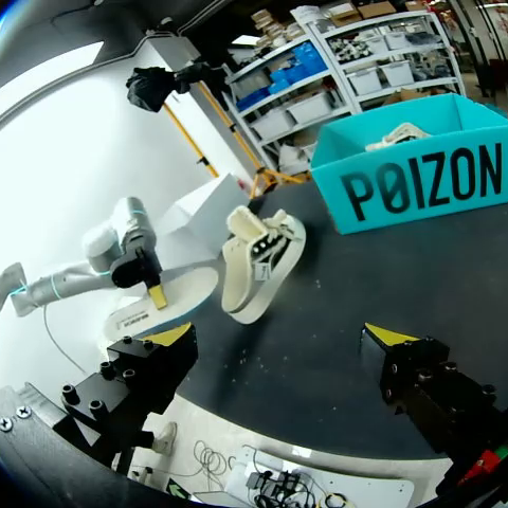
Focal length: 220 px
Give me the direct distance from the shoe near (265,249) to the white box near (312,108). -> 2039 millimeters
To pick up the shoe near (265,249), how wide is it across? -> 129 millimeters
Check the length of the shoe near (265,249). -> 206 millimeters
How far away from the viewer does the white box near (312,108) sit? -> 1865 millimeters
